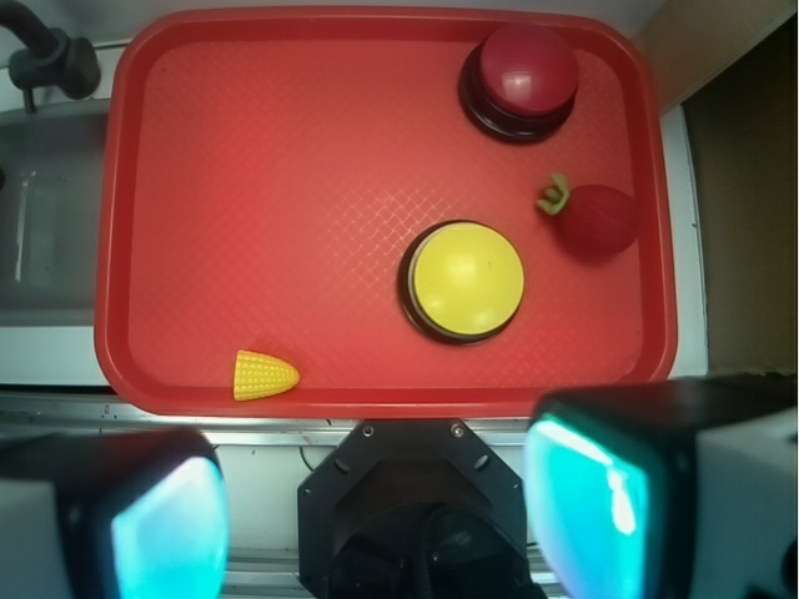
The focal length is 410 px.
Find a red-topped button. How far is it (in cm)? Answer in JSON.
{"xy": [522, 75], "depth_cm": 26.4}
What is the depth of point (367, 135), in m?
0.297
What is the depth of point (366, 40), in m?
0.302
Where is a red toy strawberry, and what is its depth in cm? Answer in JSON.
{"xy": [596, 220], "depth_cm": 25.7}
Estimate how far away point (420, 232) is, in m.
0.292
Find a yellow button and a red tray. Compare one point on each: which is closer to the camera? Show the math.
Yellow button: pixel (466, 278), depth ≈ 25.6 cm
Red tray: pixel (251, 187), depth ≈ 29.2 cm
Compare the depths: 25.6 < 29.2
Closer: yellow button
